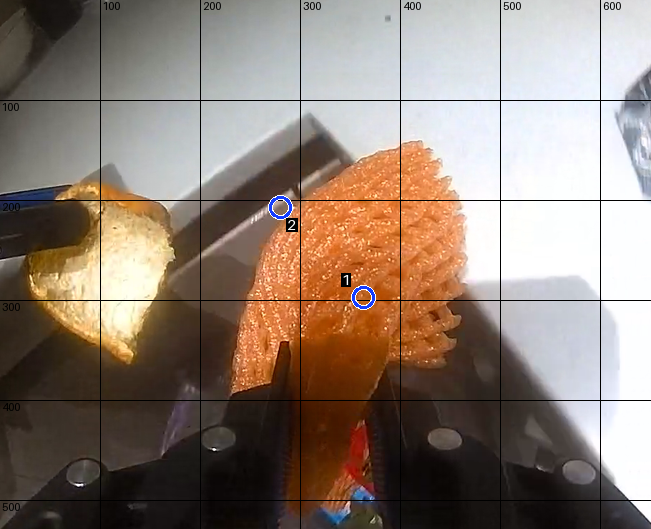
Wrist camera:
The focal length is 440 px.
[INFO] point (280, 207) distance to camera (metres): 0.285
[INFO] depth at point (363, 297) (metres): 0.114
